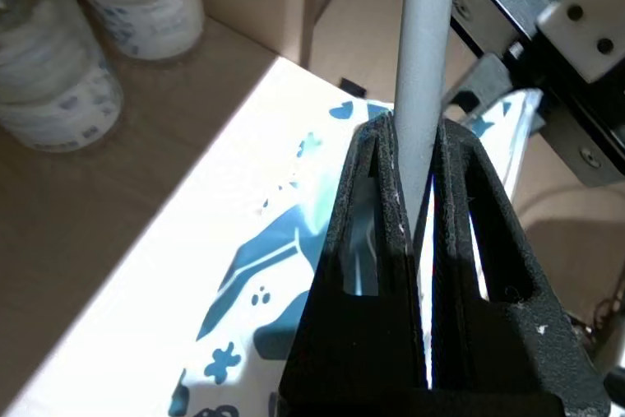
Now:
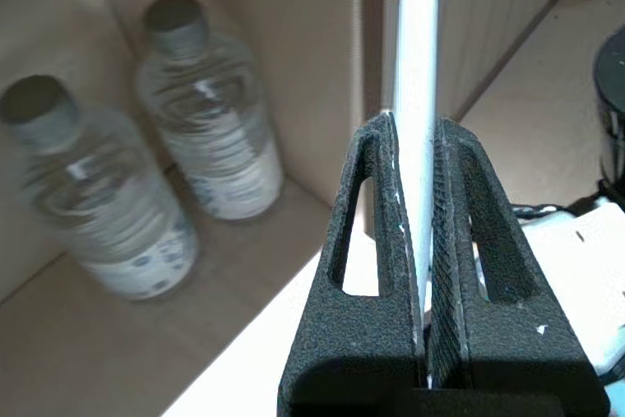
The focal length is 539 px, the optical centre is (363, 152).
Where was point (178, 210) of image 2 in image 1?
[98, 46]
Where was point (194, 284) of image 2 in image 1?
[123, 133]
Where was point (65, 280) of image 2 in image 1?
out of view
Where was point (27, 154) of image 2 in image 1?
out of view
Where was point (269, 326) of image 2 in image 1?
[215, 165]
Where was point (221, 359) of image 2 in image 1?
[171, 203]
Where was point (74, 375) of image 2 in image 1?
[5, 242]
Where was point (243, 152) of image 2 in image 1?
out of view
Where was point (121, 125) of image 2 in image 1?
out of view
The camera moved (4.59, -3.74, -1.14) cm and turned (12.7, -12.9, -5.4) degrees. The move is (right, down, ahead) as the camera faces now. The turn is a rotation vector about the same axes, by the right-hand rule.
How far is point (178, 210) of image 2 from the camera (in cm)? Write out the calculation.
Same point in image 1: (98, 46)
Lens distortion: small
Without the rotation = (98, 46) rotated by (-12.7, 12.9, 5.4) degrees = (244, 154)
Shift in x = 244 − 178 = 66 px
Pixels from centre = 244 − 363 = -119 px
Depth = (focal length × move right − pixels from centre × move ahead) / shift = (539 × 4.59 − (-119) × (-1.14)) / 66 = (2474.01 − 135.66) / 66 = 2338.35 / 66 = 35.4 cm
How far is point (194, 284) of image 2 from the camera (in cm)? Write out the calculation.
Same point in image 1: (123, 133)
Lens distortion: small
Without the rotation = (123, 133) rotated by (-12.7, 12.9, 5.4) degrees = (253, 235)
Shift in x = 253 − 194 = 59 px
Pixels from centre = 253 − 363 = -110 px
Depth = (focal length × move right − pixels from centre × move ahead) / shift = (539 × 4.59 − (-110) × (-1.14)) / 59 = (2474.01 − 125.4) / 59 = 2348.61 / 59 = 39.8 cm
